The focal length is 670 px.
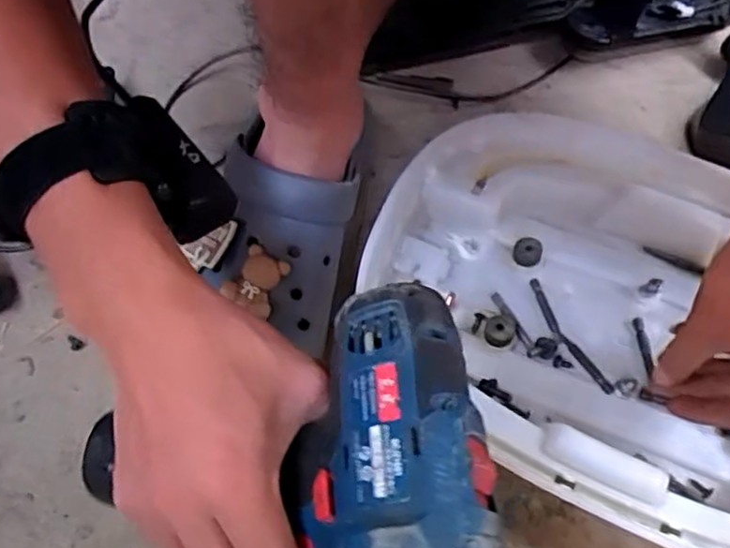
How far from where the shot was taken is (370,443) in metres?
0.23

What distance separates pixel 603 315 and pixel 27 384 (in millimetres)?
394

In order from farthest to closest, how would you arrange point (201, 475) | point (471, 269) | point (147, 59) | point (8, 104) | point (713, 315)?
point (147, 59) > point (471, 269) > point (713, 315) > point (8, 104) > point (201, 475)

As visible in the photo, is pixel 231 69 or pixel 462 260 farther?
pixel 231 69

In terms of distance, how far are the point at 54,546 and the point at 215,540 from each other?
207mm

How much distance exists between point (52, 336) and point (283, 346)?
0.25 m

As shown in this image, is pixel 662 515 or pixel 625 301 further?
pixel 625 301

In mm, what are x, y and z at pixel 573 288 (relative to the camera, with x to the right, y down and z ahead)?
(145, 11, 492)

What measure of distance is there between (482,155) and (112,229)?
0.32 meters

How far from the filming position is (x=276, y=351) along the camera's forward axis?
0.26 m

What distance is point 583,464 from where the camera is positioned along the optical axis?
40.8cm

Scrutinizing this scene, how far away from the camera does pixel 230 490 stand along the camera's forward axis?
0.22 meters

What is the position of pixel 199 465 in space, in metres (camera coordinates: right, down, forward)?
(-0.057, 0.065, 0.220)

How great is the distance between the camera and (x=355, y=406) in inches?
9.49

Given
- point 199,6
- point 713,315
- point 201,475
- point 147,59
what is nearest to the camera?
point 201,475

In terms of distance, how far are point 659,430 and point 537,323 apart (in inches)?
3.92

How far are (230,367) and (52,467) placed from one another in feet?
0.73

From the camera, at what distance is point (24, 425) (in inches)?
15.92

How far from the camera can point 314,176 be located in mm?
400

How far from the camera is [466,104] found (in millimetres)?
584

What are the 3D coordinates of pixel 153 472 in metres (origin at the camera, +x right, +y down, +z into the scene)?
(-0.076, 0.071, 0.228)

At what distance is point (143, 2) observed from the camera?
0.60 metres
